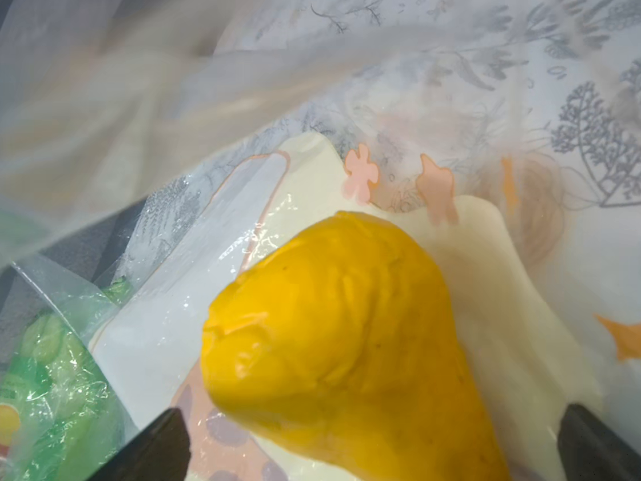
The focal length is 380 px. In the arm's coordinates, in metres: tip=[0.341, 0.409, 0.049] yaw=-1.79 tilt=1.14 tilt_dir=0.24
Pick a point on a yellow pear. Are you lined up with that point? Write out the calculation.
Yellow pear: pixel (348, 351)
Going straight down, the gripper lands at: (370, 428)
Gap right in the image ≈ 0.011 m (measured in the arm's xy plane; from this camera angle, the point appears left of the landing spot)
Gap up in the image ≈ 0.013 m
Image right, in the arm's axes = (cos(yaw), sin(yaw)) = (cos(-1.79), sin(-1.79)) = (-0.217, -0.976)
Image up, in the arm's axes = (-sin(yaw), cos(yaw)) = (0.976, -0.217)
Move = gap right × image right + gap up × image up = 0.011 × (-0.217, -0.976) + 0.013 × (0.976, -0.217) = (0.010, -0.014) m
Goal = tip + move = (0.341, 0.409) + (0.010, -0.014) = (0.351, 0.395) m
Length of the move = √(0.010² + (-0.014)²) = 0.017 m
Lined up (within 0.02 m)? 0.017 < 0.02, so yes
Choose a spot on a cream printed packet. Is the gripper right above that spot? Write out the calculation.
Cream printed packet: pixel (498, 267)
Going straight down, the gripper lands at: (370, 428)
Gap right in the image ≈ 0.022 m
Gap up in the image ≈ 0.043 m
Image right, in the arm's axes = (cos(yaw), sin(yaw)) = (cos(-1.79), sin(-1.79)) = (-0.217, -0.976)
Image up, in the arm's axes = (-sin(yaw), cos(yaw)) = (0.976, -0.217)
Move = gap right × image right + gap up × image up = 0.022 × (-0.217, -0.976) + 0.043 × (0.976, -0.217) = (0.037, -0.031) m
Goal = tip + move = (0.341, 0.409) + (0.037, -0.031) = (0.378, 0.378) m
Length of the move = √(0.037² + (-0.031)²) = 0.048 m
Lined up (within 0.02 m)? 0.048 ≥ 0.02, so no
